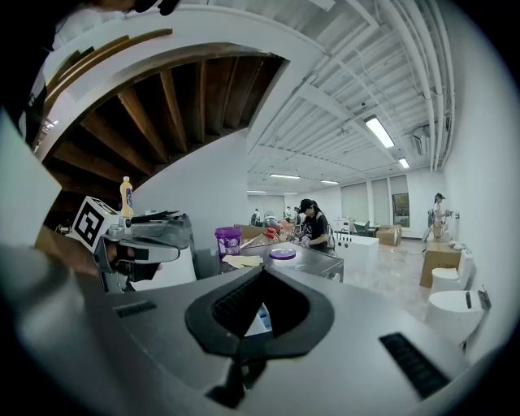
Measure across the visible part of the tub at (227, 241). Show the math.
Physical span: about 13.7 cm
Edge pixels: (217, 242), (240, 242)
Apparent span = 240 - 217 = 23 px
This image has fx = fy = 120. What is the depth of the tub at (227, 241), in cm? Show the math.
Depth = focal length * physical span / apparent span = 120 * 13.7 / 23 = 71.5 cm
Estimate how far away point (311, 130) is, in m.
2.064
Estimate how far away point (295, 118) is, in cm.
175.6
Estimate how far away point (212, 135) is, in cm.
159.7
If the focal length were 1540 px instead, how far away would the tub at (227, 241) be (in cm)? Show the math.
Depth = focal length * physical span / apparent span = 1540 * 13.7 / 23 = 917.3 cm
